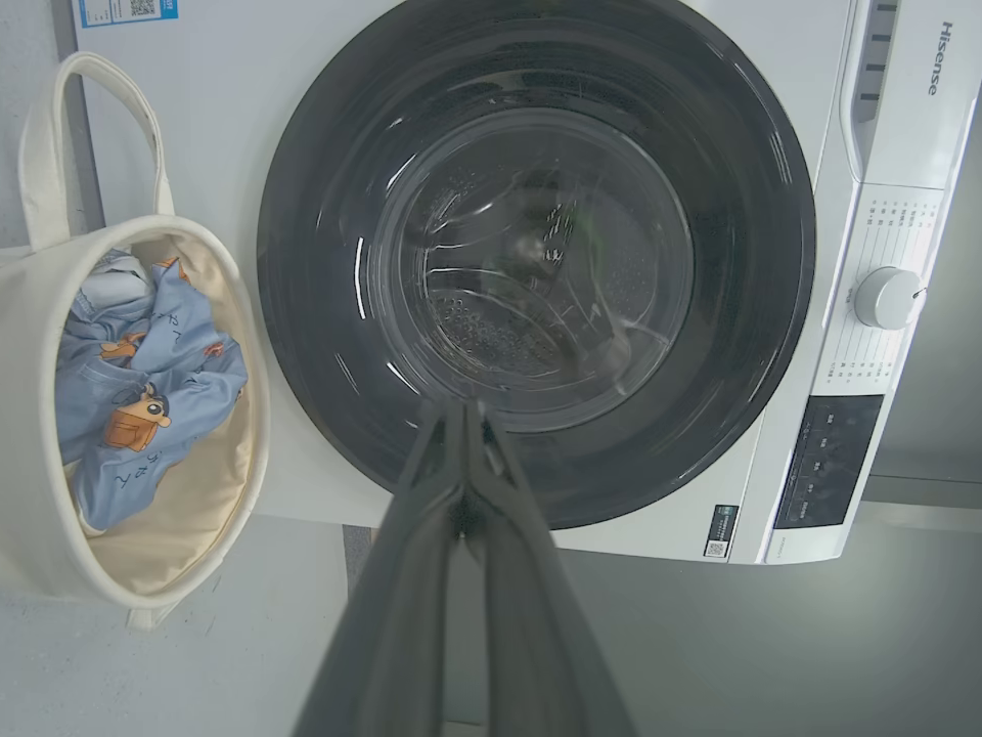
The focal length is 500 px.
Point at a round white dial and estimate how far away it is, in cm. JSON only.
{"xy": [886, 300], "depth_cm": 43.8}
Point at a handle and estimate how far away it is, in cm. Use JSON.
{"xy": [41, 167], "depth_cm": 30.5}
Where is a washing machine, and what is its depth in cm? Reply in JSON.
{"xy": [577, 211], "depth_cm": 49.2}
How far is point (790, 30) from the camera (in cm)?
39.1
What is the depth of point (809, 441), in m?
0.499
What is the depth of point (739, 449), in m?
0.522
